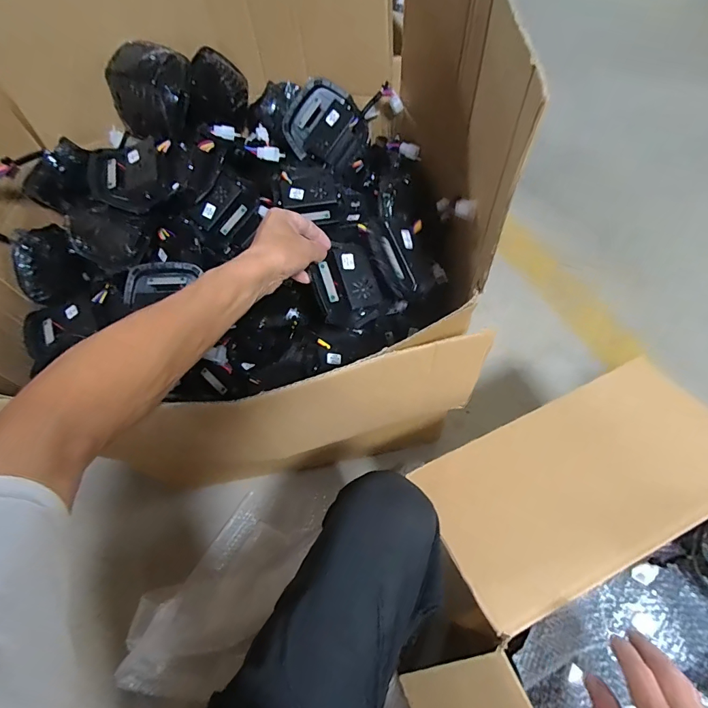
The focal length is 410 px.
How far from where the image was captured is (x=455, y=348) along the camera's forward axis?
0.47 metres

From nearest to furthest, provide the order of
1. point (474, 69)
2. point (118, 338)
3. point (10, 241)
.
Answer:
point (118, 338)
point (474, 69)
point (10, 241)

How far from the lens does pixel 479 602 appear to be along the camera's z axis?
1.486 feet

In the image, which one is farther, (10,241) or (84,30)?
(84,30)

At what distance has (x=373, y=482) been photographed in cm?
44.5

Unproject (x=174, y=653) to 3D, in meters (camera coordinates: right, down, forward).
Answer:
(-0.306, 0.513, 0.696)

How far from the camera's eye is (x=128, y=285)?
2.153 feet

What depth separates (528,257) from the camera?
4.190 ft

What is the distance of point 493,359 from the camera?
1.02m

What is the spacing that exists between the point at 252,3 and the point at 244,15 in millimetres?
22

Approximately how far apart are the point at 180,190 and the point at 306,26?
326mm

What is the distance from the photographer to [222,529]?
858 millimetres

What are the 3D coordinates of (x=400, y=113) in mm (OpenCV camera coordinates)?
(79, -401, 707)

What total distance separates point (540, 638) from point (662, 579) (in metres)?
0.21

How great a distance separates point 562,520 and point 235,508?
0.67m

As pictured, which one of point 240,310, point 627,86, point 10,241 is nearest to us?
point 240,310

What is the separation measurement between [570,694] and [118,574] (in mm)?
830

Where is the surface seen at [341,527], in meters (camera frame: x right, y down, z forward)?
(-0.013, 0.185, 0.431)

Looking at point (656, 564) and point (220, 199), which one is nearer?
point (656, 564)

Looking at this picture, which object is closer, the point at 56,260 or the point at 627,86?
the point at 56,260

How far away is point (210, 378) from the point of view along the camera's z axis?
26.07 inches

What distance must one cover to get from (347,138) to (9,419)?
61.5 cm

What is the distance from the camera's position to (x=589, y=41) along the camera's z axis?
1.89 meters
